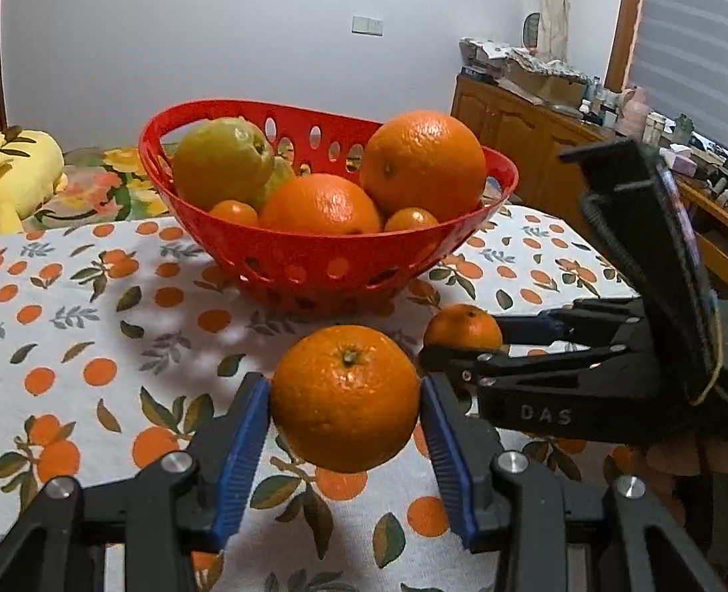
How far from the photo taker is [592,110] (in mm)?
1542

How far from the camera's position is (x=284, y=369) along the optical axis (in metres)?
0.115

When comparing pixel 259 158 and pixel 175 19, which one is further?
pixel 175 19

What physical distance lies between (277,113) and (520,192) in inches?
67.62

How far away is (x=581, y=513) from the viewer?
67 mm

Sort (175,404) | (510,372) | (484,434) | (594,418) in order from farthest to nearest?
(175,404) > (510,372) > (594,418) > (484,434)

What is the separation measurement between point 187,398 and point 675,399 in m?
0.218

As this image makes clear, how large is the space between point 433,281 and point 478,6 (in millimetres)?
2296

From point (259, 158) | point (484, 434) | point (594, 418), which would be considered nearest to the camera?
point (484, 434)

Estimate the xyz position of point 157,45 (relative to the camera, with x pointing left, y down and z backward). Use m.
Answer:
(0.968, -1.173, -1.483)

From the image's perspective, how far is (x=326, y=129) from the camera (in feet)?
1.151

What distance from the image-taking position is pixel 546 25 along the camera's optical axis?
1623 mm

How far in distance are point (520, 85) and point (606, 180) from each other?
75.61 inches

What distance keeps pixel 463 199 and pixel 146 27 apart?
1.974m

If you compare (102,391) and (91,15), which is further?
(91,15)

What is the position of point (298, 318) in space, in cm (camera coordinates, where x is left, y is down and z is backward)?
(4.2, 1.4, -26.0)

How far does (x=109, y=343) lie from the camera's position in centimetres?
21.1

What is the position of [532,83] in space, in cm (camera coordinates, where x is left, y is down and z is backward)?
(-77.9, -95.1, -157.3)

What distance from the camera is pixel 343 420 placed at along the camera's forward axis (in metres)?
0.104

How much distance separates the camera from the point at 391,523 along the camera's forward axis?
0.530ft

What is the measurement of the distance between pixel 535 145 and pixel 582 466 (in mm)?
1769

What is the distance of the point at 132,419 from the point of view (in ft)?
0.580

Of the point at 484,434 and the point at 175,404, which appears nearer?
the point at 484,434
